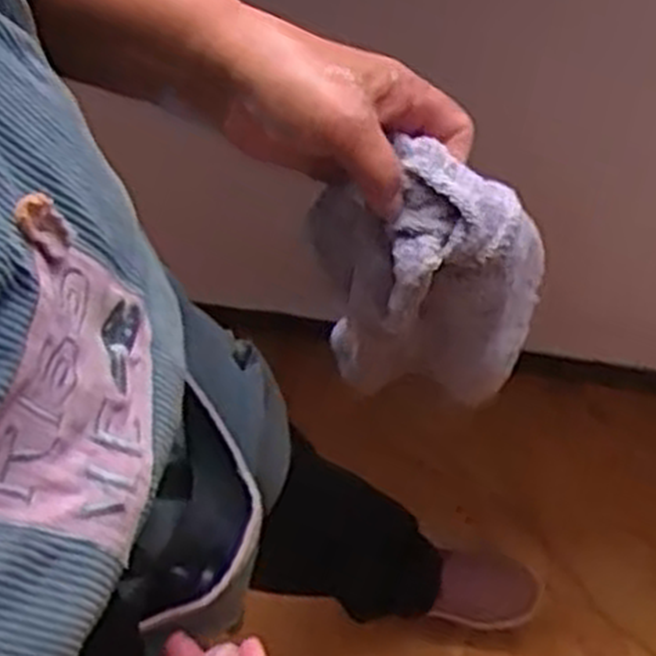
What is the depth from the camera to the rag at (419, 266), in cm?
53.7
